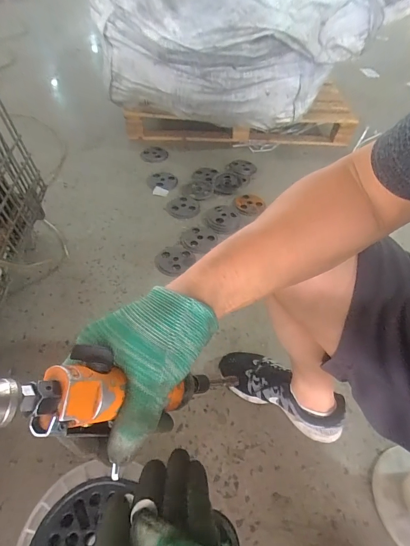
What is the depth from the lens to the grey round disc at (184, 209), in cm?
114.6
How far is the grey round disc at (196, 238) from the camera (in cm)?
104.3
